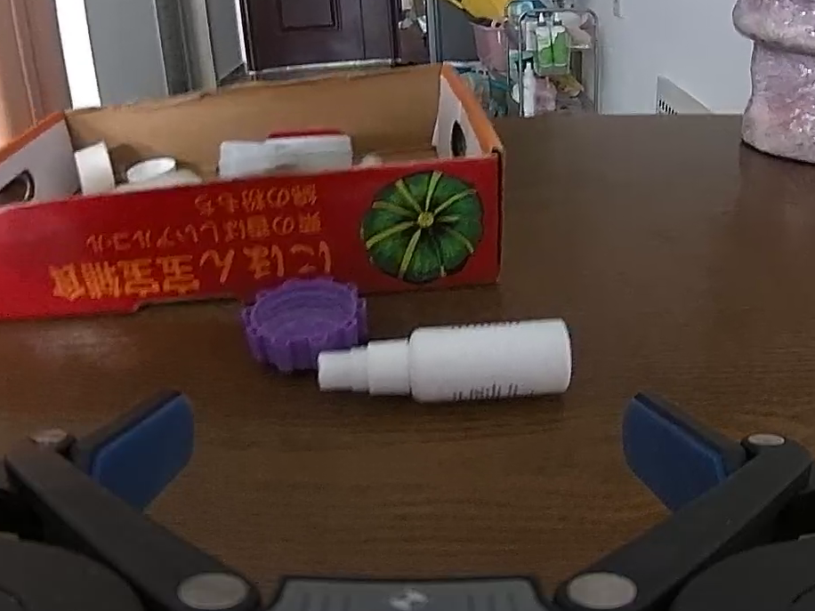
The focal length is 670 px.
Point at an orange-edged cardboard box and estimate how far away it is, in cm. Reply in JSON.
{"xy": [10, 243], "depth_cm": 30.3}
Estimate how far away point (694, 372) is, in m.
0.258
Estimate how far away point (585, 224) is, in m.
0.397
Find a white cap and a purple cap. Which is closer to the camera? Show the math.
White cap: at (375, 367), depth ≈ 25.0 cm
Purple cap: at (302, 319), depth ≈ 27.9 cm
Compare the depths: 25.0 < 27.9
Closer: white cap
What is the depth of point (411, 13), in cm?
417.7
